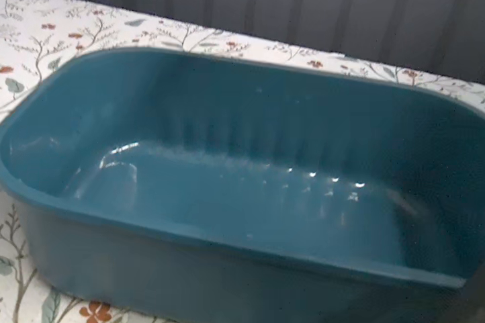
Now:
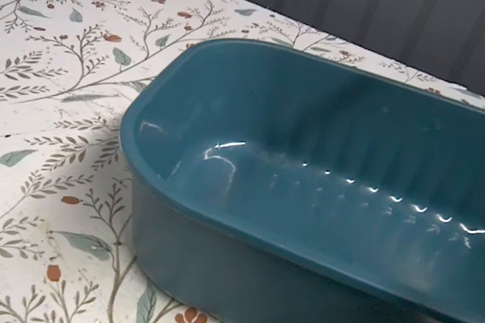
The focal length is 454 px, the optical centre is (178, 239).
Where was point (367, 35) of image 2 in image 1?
[253, 23]
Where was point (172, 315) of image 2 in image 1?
[76, 310]
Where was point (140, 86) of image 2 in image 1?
hidden
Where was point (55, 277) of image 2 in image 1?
out of view
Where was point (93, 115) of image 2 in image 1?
out of view
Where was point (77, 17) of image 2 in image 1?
out of view
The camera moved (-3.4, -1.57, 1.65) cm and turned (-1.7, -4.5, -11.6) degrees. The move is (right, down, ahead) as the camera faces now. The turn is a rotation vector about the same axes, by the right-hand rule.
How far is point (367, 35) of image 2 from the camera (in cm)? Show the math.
In image 1: (253, 23)
Lens distortion: small, but non-square pixels can throw off triangulation
Estimated depth ≈ 54.5 cm
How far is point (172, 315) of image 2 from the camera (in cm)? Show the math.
In image 1: (76, 310)
Lens distortion: small
Without the rotation = (76, 310) rotated by (1.7, 4.5, 11.6) degrees = (102, 277)
Parallax in x = 102 - 172 = -70 px
Pixels from centre = 102 - 178 = -76 px
Depth = (focal length · move right - pixels from centre · move ahead) / parallax = (454 · (-3.4) - (-76) · 1.65) / (-70) = (-1543.6 - (-125.4)) / (-70) = -1418.2 / (-70) = 20.3 cm
